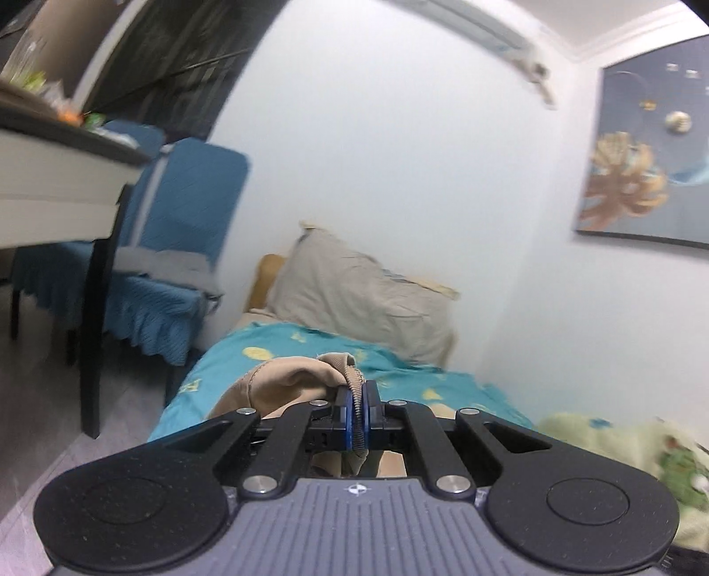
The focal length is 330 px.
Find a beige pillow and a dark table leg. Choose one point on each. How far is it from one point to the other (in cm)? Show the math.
Beige pillow: at (333, 289), depth ≈ 109.1 cm
Dark table leg: at (97, 282), depth ≈ 56.1 cm
Gap across the image ≈ 49.7 cm
Depth gap = 109.1 - 56.1 = 53.0 cm
Straight-line distance = √(gap across the image² + depth gap²) = √(49.7² + 53.0²) = 72.7 cm
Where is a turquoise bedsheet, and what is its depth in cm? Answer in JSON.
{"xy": [257, 343], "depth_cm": 78.2}
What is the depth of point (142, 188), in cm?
107.0
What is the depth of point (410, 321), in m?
1.156
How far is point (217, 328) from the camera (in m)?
1.273
